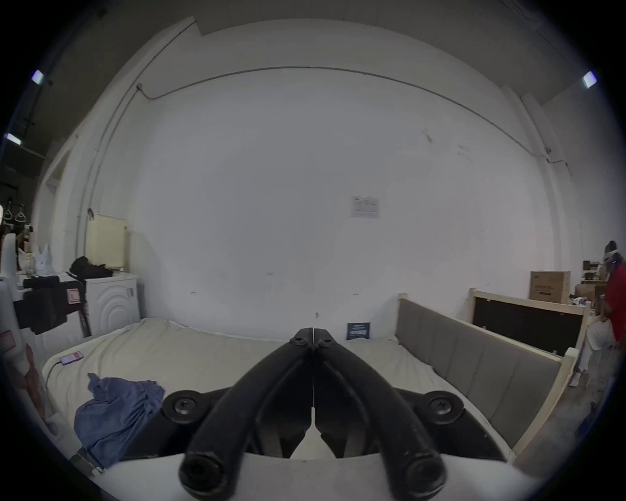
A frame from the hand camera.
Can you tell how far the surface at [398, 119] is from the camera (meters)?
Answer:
1.378 m
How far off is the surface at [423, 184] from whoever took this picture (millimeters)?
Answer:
1350 mm
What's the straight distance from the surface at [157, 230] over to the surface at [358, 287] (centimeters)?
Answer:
175.5 cm
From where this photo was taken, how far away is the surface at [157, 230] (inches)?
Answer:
49.6 in
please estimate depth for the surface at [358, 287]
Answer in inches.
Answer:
50.7 in
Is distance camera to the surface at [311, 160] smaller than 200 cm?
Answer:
Yep
